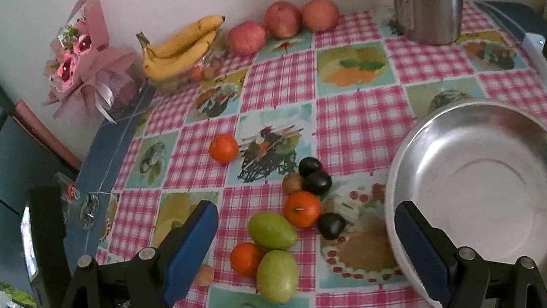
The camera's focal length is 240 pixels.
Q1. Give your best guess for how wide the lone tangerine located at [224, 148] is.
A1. roughly 4.0 centimeters

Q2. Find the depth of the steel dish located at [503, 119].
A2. I'd estimate 20.9 centimeters.

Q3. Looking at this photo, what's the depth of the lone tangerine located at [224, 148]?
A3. Estimated at 29.8 centimeters.

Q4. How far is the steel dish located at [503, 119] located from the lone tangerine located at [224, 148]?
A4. ~34.6 centimeters

